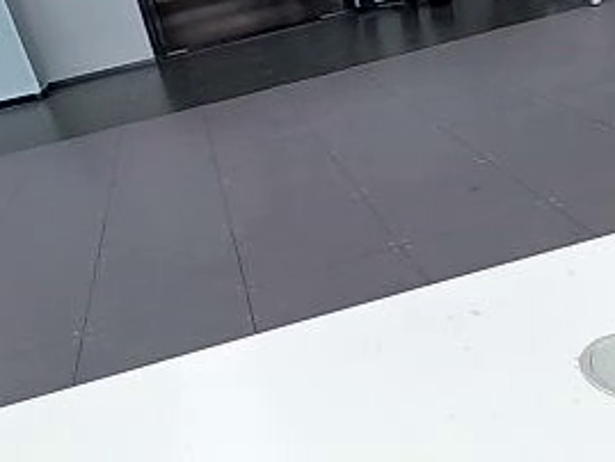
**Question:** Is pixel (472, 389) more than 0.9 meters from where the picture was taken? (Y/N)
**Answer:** N

